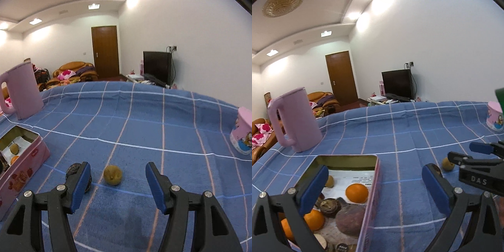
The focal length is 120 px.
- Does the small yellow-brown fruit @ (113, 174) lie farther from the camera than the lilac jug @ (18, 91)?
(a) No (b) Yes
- a
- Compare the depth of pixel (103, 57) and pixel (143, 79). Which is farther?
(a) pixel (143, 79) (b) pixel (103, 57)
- b
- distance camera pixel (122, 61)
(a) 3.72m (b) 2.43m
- a
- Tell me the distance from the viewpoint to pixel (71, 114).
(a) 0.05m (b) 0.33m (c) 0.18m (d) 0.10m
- b
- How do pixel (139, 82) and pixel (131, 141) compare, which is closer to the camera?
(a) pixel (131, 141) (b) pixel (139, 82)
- a
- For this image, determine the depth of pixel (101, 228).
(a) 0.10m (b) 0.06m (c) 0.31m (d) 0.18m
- a
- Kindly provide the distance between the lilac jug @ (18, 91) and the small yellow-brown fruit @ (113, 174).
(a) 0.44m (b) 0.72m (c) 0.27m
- a
